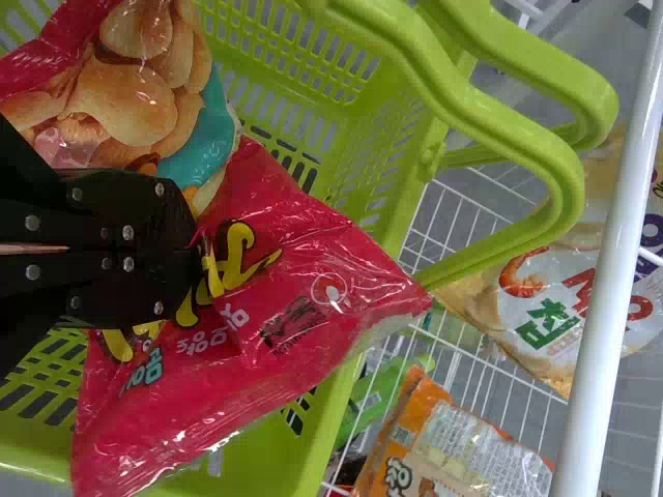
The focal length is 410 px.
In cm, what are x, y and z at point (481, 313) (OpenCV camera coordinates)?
(14.7, 6.8, 41.4)

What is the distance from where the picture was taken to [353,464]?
0.38 metres

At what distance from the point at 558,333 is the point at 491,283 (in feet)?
0.25

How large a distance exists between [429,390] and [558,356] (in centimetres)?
13.6

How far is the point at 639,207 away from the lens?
0.509ft

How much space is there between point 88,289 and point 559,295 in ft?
1.24

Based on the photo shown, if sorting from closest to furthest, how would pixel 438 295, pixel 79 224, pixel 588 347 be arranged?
pixel 79 224 < pixel 588 347 < pixel 438 295

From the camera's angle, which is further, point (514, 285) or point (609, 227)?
point (514, 285)

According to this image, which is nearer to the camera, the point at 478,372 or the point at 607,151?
the point at 607,151

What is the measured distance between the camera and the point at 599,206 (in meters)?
0.35

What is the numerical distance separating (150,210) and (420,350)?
0.36 metres

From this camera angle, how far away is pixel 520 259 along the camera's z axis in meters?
0.38

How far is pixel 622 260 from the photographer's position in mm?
148

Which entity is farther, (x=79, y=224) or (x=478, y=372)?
(x=478, y=372)

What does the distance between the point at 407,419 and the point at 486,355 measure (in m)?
0.13

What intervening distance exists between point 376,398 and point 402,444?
51 millimetres

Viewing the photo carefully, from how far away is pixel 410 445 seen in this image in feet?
1.16

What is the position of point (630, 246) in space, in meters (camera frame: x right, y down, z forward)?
(0.109, 0.000, 0.149)

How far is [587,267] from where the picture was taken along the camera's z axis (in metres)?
0.36

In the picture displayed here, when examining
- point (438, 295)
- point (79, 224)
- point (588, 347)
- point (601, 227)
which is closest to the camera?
point (79, 224)

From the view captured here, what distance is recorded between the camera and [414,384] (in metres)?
0.39

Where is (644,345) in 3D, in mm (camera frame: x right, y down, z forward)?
(294, 95, 385)

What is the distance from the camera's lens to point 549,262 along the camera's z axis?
37.0cm
